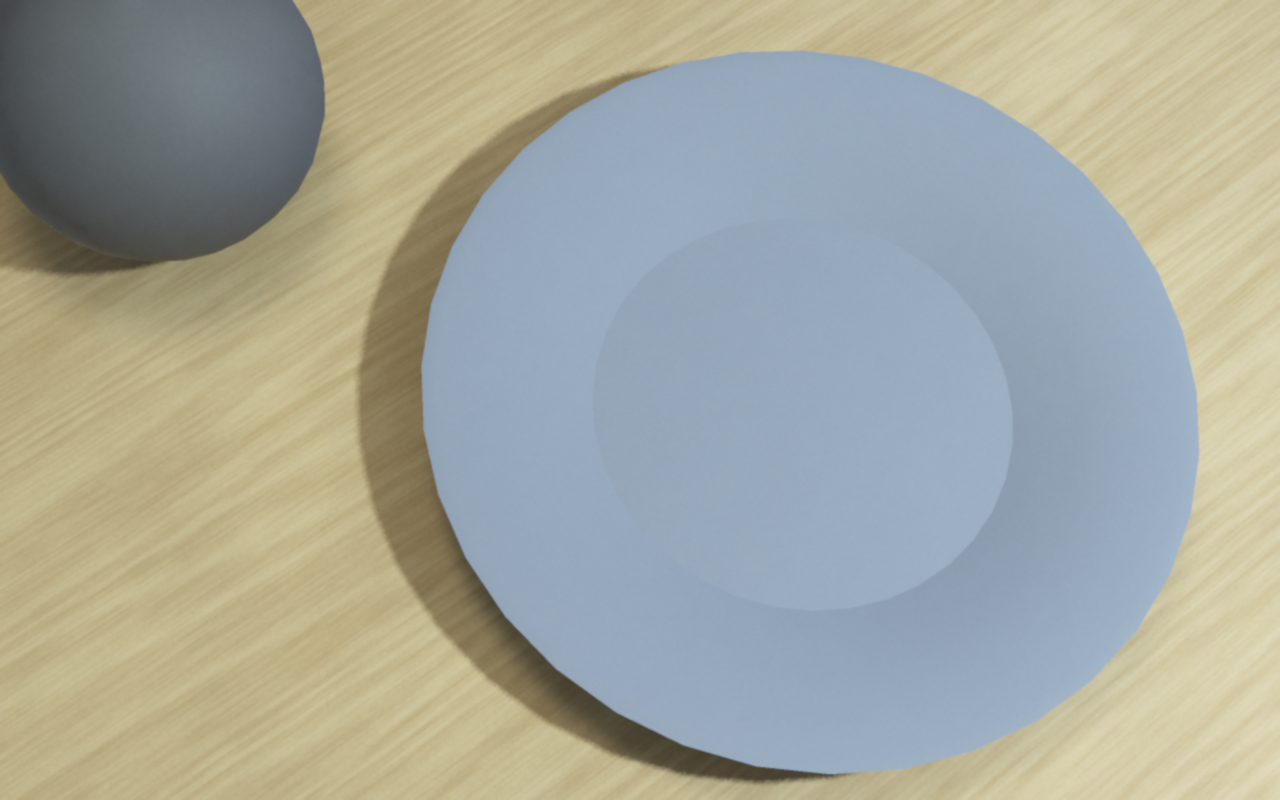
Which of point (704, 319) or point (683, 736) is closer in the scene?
point (683, 736)

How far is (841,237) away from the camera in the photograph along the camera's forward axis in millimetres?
361

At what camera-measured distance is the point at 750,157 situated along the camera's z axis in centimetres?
36.0

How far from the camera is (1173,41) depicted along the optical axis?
15.48 inches

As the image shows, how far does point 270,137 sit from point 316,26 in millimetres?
74

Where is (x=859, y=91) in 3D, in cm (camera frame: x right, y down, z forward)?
(4.8, -6.8, 36.3)

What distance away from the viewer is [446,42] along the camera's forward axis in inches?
14.90

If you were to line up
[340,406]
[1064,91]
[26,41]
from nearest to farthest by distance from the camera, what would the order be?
[26,41]
[340,406]
[1064,91]

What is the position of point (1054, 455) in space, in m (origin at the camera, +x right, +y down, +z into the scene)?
(0.085, 0.011, 0.341)

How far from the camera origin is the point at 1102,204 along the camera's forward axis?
354 mm

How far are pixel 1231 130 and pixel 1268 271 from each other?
0.120ft

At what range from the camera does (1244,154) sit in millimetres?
382

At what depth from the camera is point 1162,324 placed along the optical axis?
1.128ft

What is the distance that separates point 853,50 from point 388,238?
0.117 meters

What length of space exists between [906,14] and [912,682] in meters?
0.163

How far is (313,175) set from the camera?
36.3cm

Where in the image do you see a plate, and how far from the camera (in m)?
(810, 411), 0.345 m

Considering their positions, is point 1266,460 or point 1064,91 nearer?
point 1266,460
